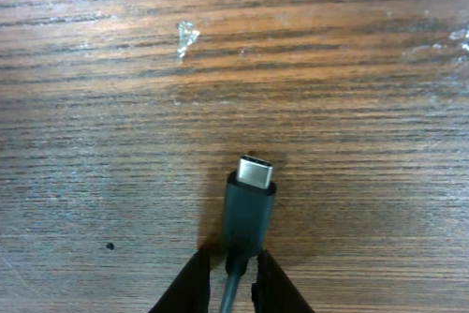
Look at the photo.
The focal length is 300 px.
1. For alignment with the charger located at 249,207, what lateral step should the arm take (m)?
For the charger located at 249,207: 0.004 m right.
